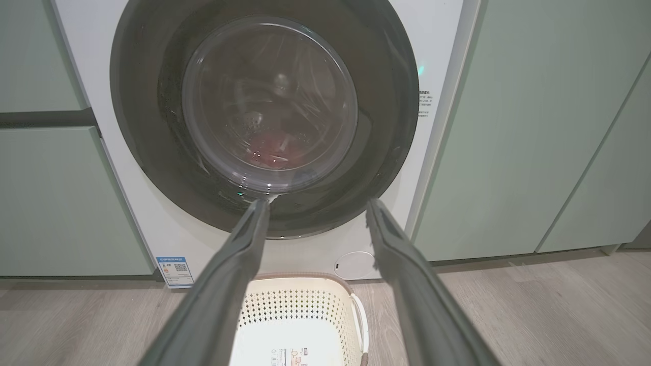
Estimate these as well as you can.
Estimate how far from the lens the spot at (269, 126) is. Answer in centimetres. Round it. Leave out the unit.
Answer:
47
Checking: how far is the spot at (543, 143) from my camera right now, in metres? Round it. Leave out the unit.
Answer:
0.53
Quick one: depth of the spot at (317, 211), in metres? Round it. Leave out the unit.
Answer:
0.51
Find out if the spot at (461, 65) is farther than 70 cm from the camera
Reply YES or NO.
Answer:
NO
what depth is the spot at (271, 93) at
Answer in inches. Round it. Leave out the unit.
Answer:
17
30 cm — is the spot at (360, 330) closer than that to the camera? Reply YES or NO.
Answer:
NO
